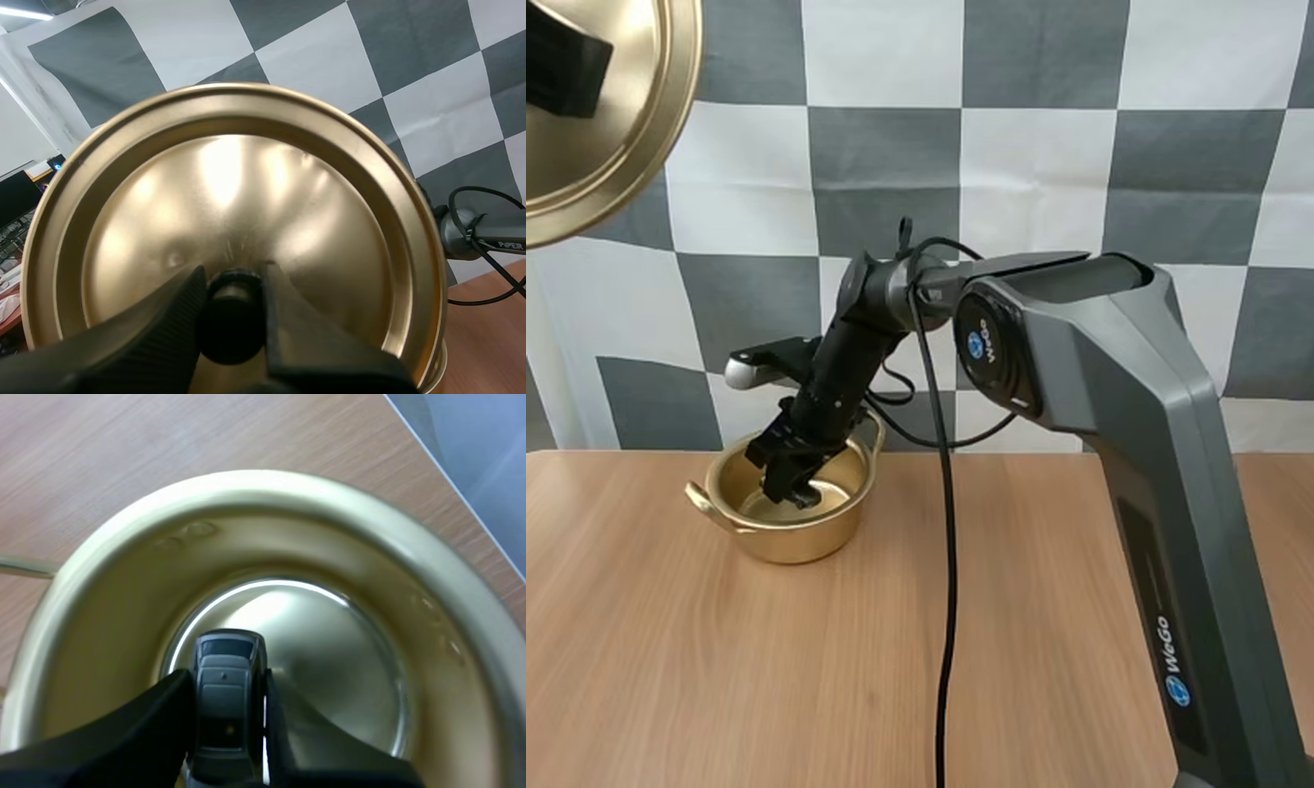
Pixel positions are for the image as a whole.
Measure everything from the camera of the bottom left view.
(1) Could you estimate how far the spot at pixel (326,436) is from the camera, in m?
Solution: 0.153
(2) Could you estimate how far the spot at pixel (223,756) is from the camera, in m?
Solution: 0.096
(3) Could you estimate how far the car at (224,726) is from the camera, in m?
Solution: 0.097
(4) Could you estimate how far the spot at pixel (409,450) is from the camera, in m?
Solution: 0.143
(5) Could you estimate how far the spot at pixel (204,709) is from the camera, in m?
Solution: 0.098
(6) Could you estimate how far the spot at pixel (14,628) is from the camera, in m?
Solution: 0.194
